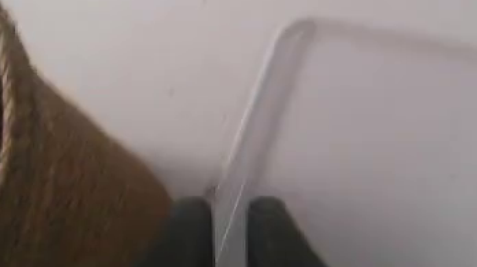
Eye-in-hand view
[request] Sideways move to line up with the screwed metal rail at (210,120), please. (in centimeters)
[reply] Not in frame.
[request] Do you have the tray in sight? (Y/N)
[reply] Y.
